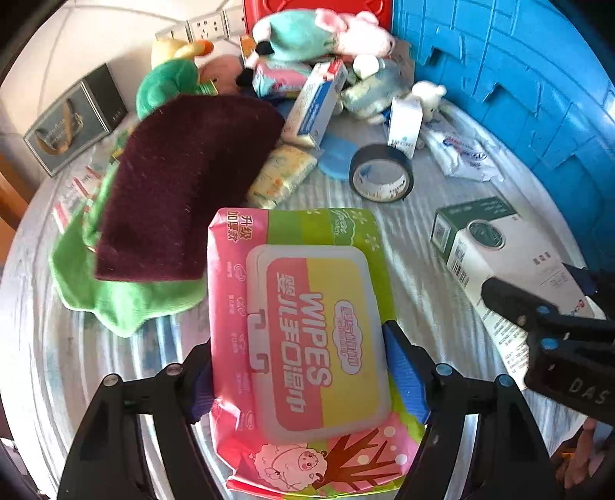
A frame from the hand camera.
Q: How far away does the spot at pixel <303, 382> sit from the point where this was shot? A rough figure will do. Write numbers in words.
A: eight centimetres
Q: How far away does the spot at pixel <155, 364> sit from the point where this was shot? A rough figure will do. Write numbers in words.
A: fifteen centimetres
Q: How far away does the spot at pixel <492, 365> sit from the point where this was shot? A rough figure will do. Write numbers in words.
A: thirteen centimetres
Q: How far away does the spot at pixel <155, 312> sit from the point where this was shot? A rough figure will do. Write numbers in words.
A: fifteen centimetres
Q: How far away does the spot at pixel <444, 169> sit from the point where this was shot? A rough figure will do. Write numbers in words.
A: twenty-three centimetres
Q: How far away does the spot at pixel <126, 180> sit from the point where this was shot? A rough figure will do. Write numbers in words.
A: thirteen centimetres
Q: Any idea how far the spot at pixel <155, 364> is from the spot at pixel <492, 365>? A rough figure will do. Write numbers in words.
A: twenty-seven centimetres
